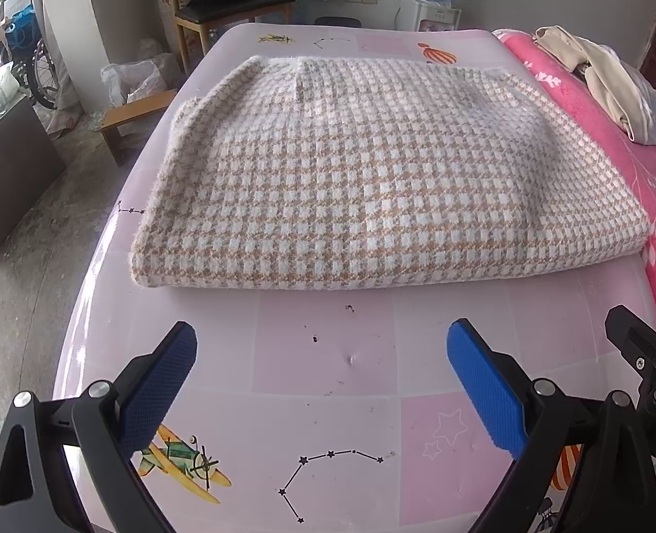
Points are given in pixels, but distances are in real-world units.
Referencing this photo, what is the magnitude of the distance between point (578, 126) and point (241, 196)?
0.385 m

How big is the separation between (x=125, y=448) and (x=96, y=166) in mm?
1303

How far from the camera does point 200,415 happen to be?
181 mm

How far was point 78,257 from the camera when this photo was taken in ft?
2.463

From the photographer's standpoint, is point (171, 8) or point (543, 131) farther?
point (171, 8)

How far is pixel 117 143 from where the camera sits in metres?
0.902

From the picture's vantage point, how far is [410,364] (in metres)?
0.202

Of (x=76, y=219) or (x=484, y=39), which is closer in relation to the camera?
(x=484, y=39)

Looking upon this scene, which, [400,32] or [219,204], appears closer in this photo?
[219,204]

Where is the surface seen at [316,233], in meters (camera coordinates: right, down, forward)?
(-0.007, -0.022, 0.204)

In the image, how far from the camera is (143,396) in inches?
2.85

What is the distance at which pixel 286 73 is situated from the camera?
0.301 m

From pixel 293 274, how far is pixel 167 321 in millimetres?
103

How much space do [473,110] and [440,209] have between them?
0.439ft

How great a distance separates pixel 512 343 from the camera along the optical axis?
20.7 centimetres

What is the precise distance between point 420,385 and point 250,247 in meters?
0.145

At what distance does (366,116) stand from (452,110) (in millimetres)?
82

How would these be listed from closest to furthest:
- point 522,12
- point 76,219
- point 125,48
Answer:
point 76,219 → point 125,48 → point 522,12

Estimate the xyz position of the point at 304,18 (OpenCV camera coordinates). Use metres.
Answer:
(-0.120, -1.320, 1.293)

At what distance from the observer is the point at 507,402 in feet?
0.230

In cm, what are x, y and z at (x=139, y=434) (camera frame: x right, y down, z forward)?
(-5.2, 4.8, 6.7)

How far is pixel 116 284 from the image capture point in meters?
0.217

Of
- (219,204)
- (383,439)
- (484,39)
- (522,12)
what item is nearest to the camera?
(383,439)
